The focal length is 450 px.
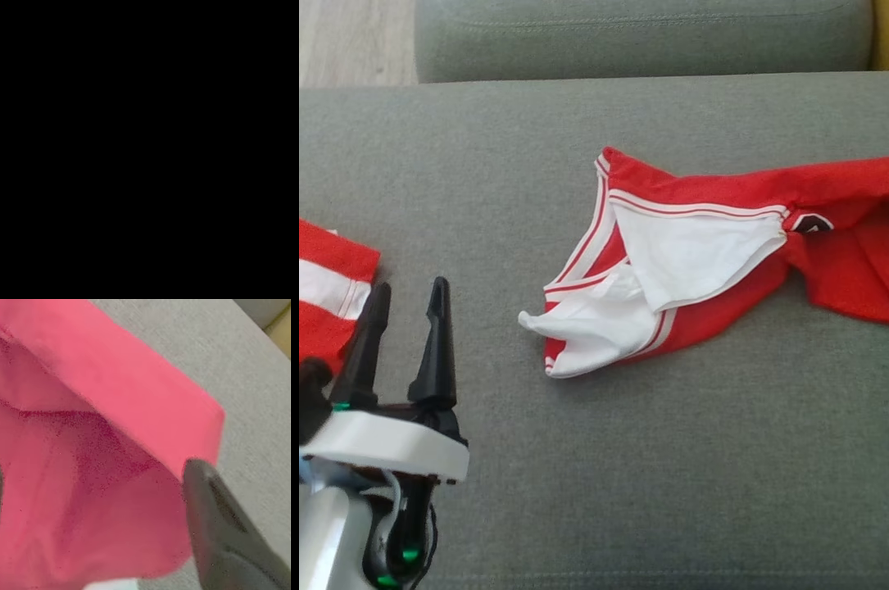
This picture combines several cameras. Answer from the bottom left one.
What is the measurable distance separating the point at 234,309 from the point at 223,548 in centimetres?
32.7

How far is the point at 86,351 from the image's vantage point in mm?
169

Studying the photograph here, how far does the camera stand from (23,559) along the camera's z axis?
193 millimetres

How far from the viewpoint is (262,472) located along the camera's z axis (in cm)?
31.3

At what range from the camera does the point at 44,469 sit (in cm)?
21.2

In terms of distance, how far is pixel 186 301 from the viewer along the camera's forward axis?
1.104 ft

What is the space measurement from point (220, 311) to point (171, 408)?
0.720 feet

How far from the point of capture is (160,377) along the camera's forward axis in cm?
17.3

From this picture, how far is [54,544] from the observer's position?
0.642 ft

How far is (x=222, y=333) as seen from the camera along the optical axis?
348mm

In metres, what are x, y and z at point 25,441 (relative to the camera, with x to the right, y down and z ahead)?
(-0.058, -0.001, 0.213)

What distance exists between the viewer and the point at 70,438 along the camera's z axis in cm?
22.0

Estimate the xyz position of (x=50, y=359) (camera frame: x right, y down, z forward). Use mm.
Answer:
(-36, -33, 168)

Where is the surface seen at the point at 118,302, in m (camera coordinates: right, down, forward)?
(-0.018, -0.094, 0.293)
